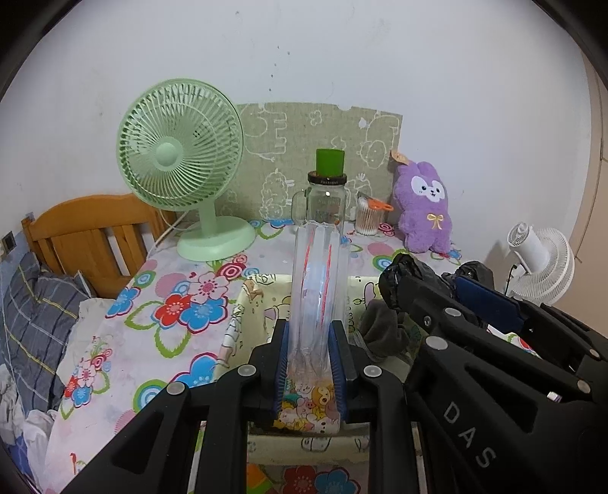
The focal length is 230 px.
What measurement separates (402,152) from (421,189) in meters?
0.118

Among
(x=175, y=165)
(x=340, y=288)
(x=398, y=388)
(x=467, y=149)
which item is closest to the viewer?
(x=398, y=388)

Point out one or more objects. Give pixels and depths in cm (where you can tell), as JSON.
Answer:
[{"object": "clear packet", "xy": [317, 288]}, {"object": "bin", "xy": [243, 304], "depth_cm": 19.2}]

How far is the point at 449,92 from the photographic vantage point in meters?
0.381

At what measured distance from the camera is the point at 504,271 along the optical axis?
707mm

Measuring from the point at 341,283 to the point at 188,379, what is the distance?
21.1 centimetres

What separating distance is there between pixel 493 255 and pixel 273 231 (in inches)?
30.69

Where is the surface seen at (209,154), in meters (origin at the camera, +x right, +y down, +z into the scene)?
(-0.136, -0.158, 0.283)

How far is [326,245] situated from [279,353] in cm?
7.6

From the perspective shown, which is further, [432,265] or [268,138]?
[268,138]

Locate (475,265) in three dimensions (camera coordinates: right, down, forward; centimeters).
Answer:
(12.1, 0.0, 13.5)

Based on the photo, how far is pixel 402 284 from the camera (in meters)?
0.121

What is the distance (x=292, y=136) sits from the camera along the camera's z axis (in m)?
0.467

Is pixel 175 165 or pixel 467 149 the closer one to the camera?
pixel 175 165

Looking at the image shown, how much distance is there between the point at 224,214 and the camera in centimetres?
56.5

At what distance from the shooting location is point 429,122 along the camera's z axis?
0.436 meters

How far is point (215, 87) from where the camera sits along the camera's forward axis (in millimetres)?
233

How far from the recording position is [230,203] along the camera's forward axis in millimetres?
549
